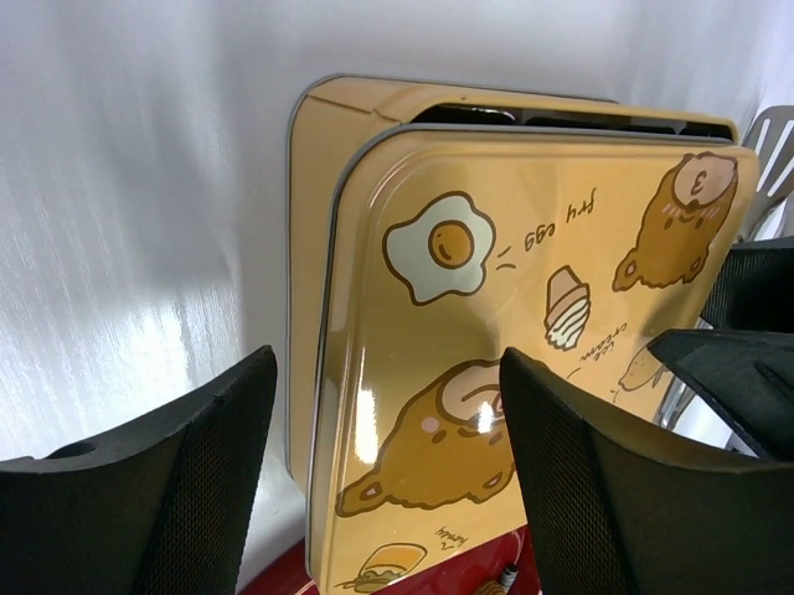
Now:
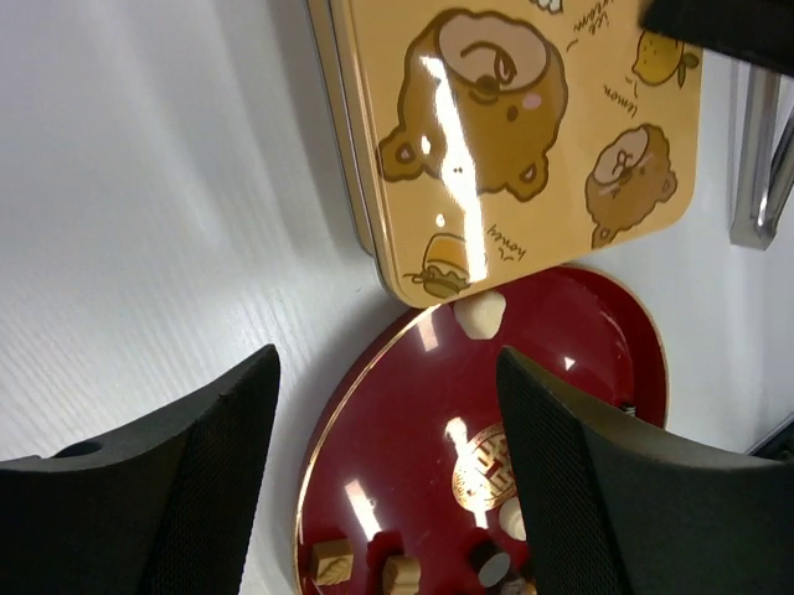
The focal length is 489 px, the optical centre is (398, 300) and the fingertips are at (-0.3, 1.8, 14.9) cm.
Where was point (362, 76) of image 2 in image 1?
[343, 437]
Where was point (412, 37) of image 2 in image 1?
[413, 391]
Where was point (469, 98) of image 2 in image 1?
[457, 434]
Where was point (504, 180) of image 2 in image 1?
[467, 491]
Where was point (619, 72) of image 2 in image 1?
[607, 386]
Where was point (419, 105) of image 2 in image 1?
[401, 450]
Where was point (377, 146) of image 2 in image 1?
[341, 491]
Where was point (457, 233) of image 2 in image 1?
[405, 541]
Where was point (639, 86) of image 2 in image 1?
[619, 393]
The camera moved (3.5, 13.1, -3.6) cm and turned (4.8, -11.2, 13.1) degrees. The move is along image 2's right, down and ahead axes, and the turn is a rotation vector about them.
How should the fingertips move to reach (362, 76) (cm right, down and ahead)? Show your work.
Same point in image 1: (343, 437)
Lens distortion: small
With the camera's turn undone = (343, 437) rotated by (-4.8, 11.2, -13.1) degrees = (476, 481)
Parallax in y = 481 - 76 = 405 px
Pixels from centre = 481 - 300 = 181 px
Depth = (focal length * move down - pixels from centre * move ahead) / parallax = (489 * 13.1 - 181 * (-3.6)) / 405 = (6405.9 - (-651.6)) / 405 = 7057.5 / 405 = 17.4 cm
Right of the camera = (x - centre x) * depth / focal length = (362 - 398) * 17.4 / 489 = -1.3 cm
Down from the camera = (y - centre y) * depth / focal length = (76 - 300) * 17.4 / 489 = -8.0 cm
Offset = (right, down, depth) - fingertips = (-1.3, -8.0, 17.4) - (-0.3, 1.8, 14.9) = (-1.0, -9.8, 2.5) cm
Between the fingers? no
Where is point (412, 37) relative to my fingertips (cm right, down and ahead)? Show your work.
Same point in image 1: (413, 391)
Lens distortion: small
With the camera's turn undone = (413, 391) rotated by (-4.8, 11.2, -13.1) degrees = (537, 420)
Parallax in y = 420 - 37 = 383 px
Pixels from centre = 420 - 300 = 120 px
Depth = (focal length * move down - pixels from centre * move ahead) / parallax = (489 * 13.1 - 120 * (-3.6)) / 383 = (6405.9 - (-432)) / 383 = 6837.9 / 383 = 17.9 cm
Right of the camera = (x - centre x) * depth / focal length = (412 - 398) * 17.9 / 489 = 0.5 cm
Down from the camera = (y - centre y) * depth / focal length = (37 - 300) * 17.9 / 489 = -9.6 cm
Offset = (right, down, depth) - fingertips = (0.5, -9.6, 17.9) - (-0.3, 1.8, 14.9) = (0.8, -11.4, 3.0) cm
Between the fingers? no
